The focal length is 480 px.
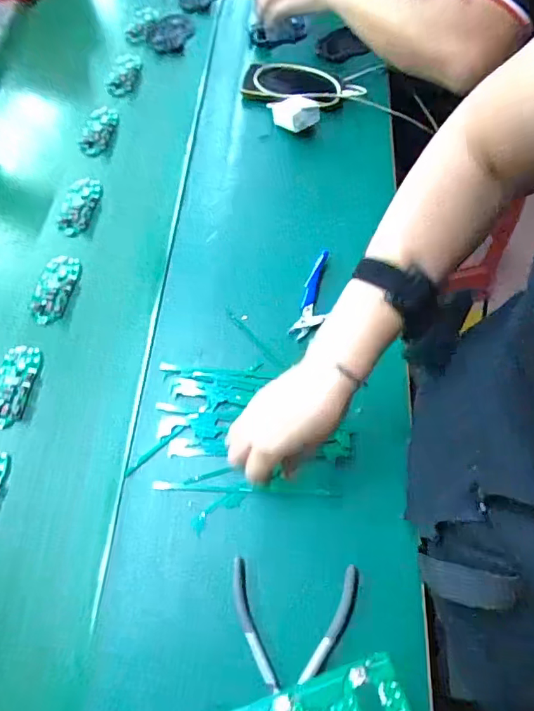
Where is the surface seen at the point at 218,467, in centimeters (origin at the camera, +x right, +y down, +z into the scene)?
(-5.0, 11.7, 49.3)

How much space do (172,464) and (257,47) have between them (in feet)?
2.255

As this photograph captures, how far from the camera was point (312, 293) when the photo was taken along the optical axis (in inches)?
24.04

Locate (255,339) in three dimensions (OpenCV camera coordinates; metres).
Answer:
(-0.014, -0.019, 0.563)

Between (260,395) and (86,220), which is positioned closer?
(260,395)

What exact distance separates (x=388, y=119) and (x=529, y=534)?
700mm

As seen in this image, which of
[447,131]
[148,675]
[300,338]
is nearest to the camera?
[447,131]

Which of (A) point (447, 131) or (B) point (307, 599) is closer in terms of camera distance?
(A) point (447, 131)

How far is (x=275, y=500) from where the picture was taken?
485 mm

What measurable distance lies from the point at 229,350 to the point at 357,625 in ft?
1.019

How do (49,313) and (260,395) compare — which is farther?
(49,313)

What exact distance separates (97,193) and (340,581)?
1.913ft

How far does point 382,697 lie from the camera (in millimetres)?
281

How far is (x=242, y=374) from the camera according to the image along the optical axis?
0.540 m

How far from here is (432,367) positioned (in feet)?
1.328

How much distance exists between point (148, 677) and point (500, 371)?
1.286 ft

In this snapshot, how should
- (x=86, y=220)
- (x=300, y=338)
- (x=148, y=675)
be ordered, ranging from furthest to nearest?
1. (x=86, y=220)
2. (x=300, y=338)
3. (x=148, y=675)

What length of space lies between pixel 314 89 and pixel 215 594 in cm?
69.7

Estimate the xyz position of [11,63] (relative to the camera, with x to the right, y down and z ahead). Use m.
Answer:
(-0.503, -0.575, 0.933)

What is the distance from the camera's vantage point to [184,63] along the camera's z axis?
0.774 meters

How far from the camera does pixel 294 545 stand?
475 mm

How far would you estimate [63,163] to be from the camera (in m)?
0.677

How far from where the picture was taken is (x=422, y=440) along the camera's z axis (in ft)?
1.338
